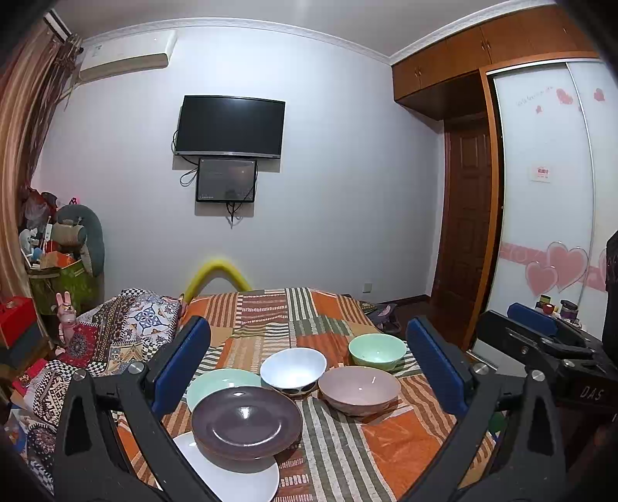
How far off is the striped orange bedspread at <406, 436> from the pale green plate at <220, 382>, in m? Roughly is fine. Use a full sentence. The pale green plate at <220, 382> and the striped orange bedspread at <406, 436> are 0.40 m apart.
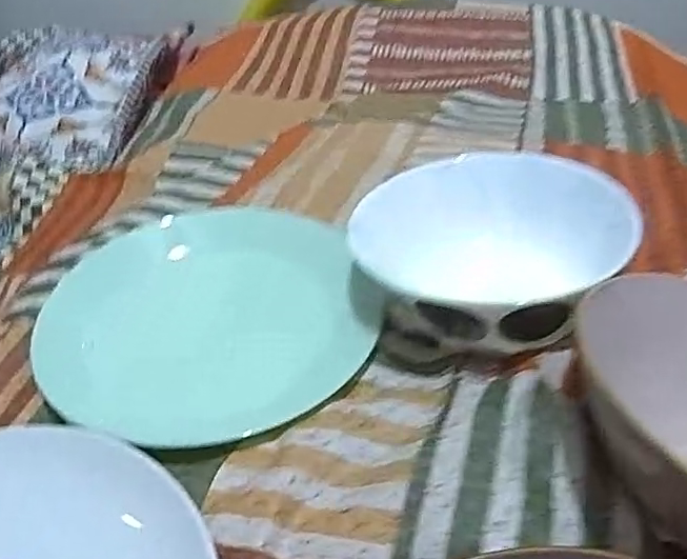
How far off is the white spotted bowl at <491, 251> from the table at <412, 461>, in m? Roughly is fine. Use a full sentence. The table at <412, 461> and the white spotted bowl at <491, 251> are 0.16 m apart.
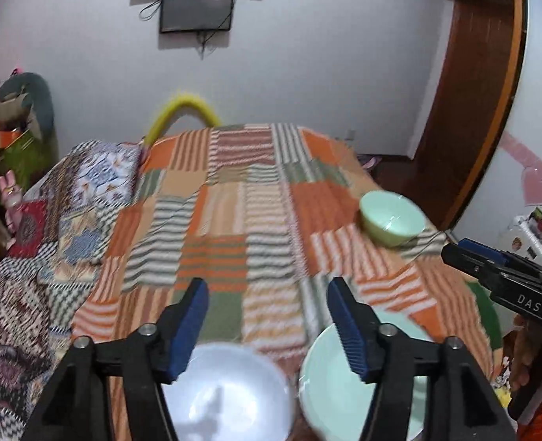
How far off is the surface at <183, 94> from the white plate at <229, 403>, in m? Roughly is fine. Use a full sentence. The white plate at <229, 403> and the surface at <183, 94> are 1.50 m apart.
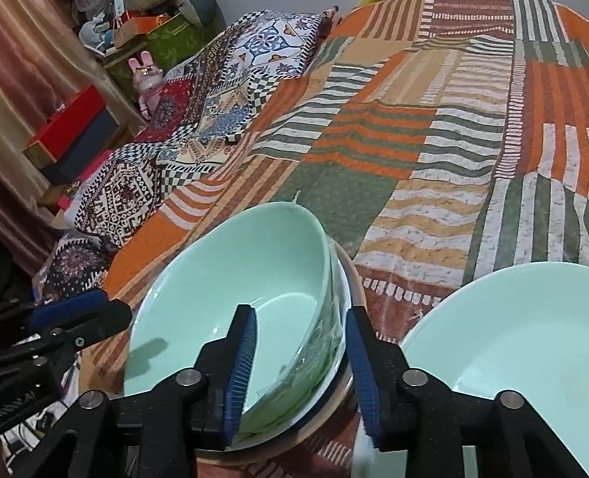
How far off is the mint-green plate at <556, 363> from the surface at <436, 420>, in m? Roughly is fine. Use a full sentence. The surface at <436, 420> and the mint-green plate at <556, 363> are 0.13 m apart.
